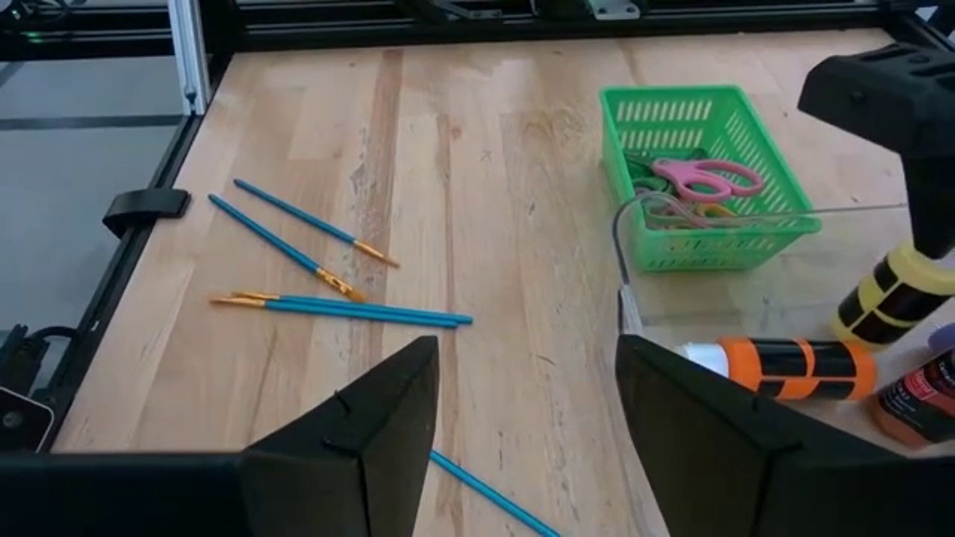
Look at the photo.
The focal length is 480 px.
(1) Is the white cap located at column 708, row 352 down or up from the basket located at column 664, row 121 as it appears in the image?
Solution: Down.
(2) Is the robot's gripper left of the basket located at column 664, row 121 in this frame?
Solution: Yes.
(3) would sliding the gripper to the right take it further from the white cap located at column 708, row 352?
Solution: No.
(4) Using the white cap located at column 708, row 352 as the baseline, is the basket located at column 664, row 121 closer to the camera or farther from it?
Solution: Farther.
